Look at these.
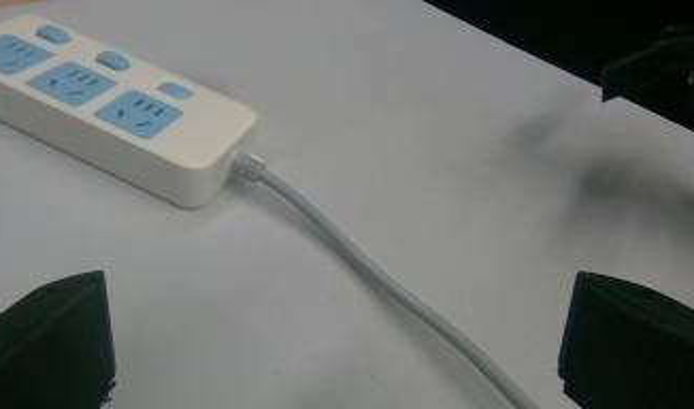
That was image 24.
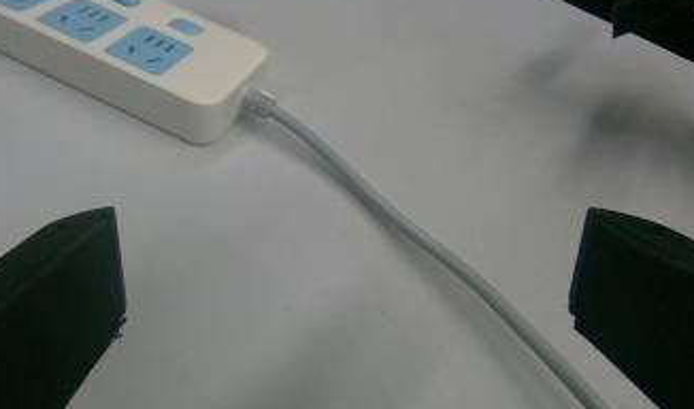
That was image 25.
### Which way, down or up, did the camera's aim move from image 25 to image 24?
Up

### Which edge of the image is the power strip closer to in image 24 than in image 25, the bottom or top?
Bottom

